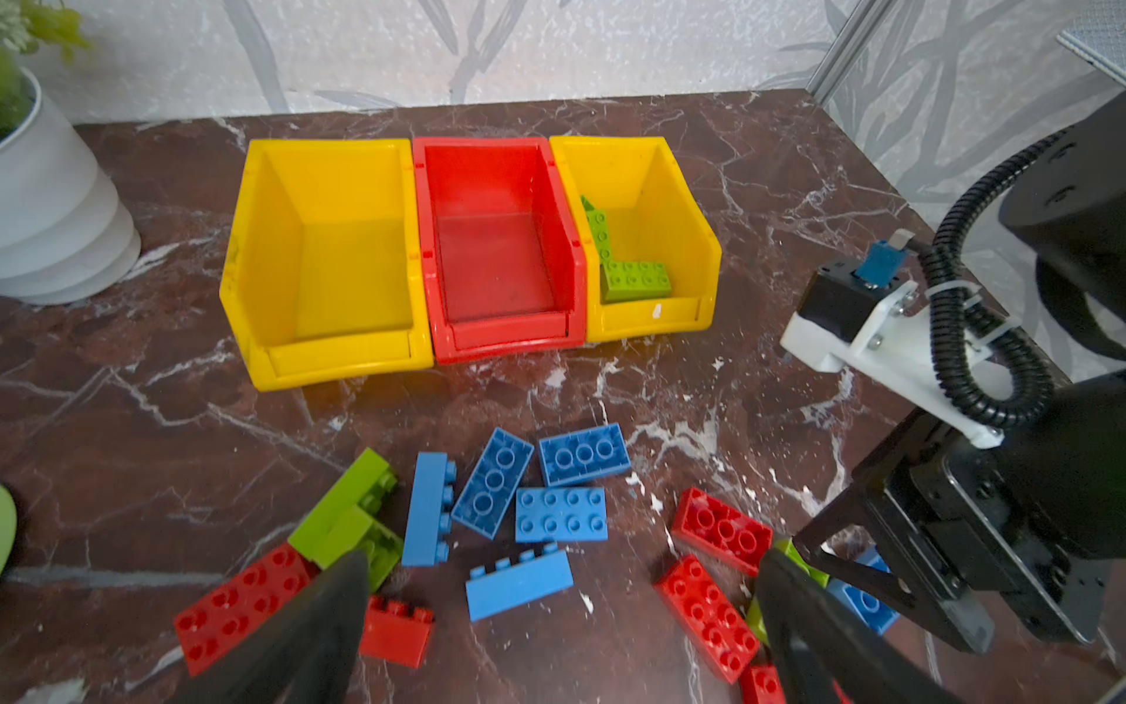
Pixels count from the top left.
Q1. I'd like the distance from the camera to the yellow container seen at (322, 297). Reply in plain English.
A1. 342 mm or so.

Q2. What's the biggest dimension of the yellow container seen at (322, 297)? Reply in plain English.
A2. Approximately 185 mm.

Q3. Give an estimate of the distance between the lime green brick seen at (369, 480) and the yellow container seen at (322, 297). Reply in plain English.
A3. Around 171 mm, point to point.

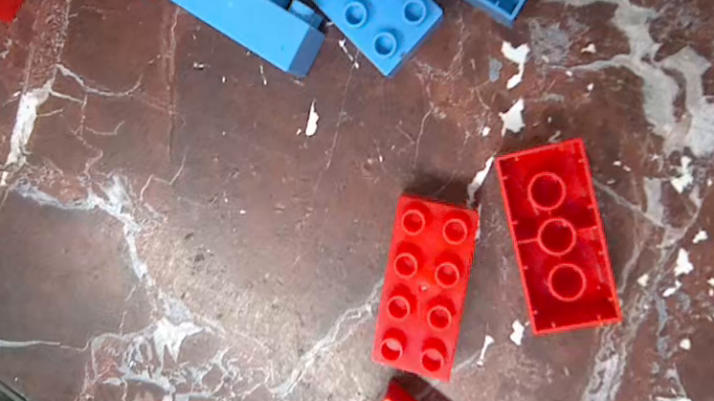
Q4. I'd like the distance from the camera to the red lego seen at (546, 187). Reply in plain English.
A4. 246 mm or so.

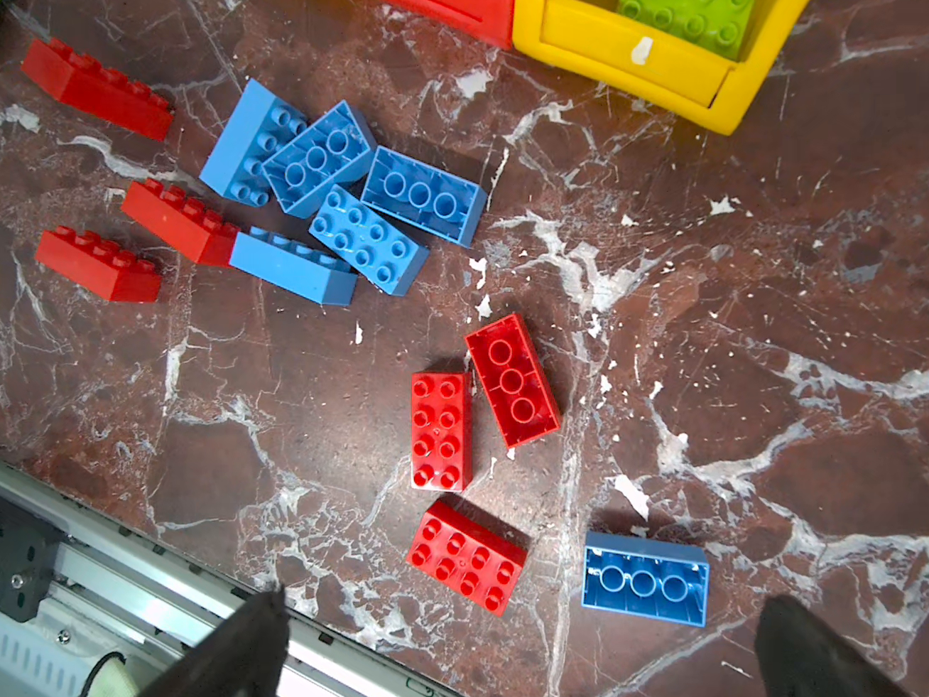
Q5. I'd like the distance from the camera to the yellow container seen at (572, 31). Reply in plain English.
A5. 232 mm or so.

